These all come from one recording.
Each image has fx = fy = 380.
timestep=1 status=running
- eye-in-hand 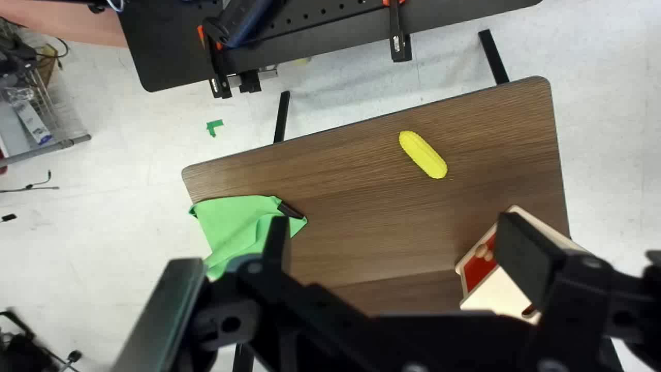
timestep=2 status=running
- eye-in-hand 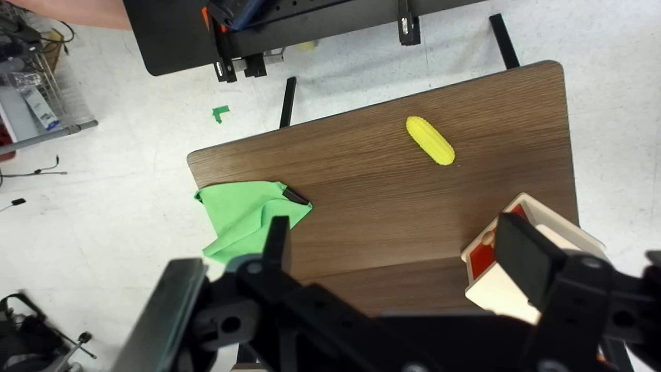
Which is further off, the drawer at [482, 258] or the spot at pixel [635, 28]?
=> The spot at pixel [635, 28] lies farther out.
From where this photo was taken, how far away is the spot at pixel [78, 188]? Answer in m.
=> Depth: 1.78 m.
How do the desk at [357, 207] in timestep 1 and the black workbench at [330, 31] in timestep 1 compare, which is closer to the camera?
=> The black workbench is closer to the camera.
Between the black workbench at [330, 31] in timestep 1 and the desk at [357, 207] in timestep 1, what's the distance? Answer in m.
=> Somewhere around 0.29 m.
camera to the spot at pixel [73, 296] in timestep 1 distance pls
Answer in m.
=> 2.00 m.
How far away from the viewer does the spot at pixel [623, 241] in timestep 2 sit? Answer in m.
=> 1.25 m from the camera.
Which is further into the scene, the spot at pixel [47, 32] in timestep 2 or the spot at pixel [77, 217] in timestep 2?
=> The spot at pixel [77, 217] in timestep 2 lies farther out.
